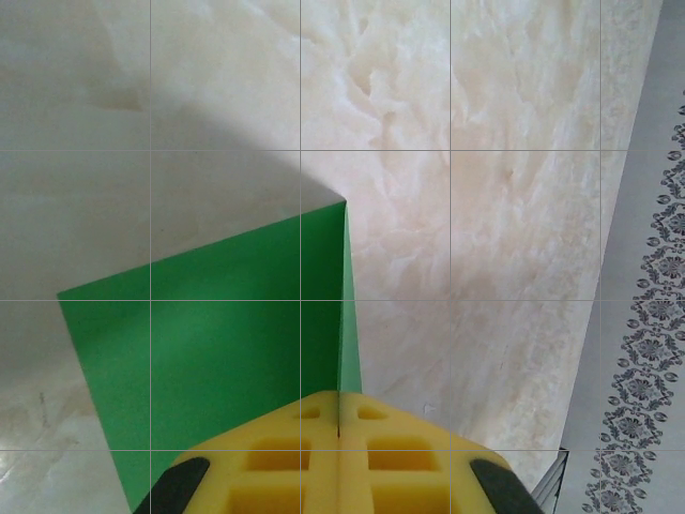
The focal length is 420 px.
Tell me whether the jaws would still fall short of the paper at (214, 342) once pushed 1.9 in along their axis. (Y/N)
N
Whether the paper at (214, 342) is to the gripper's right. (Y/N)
N
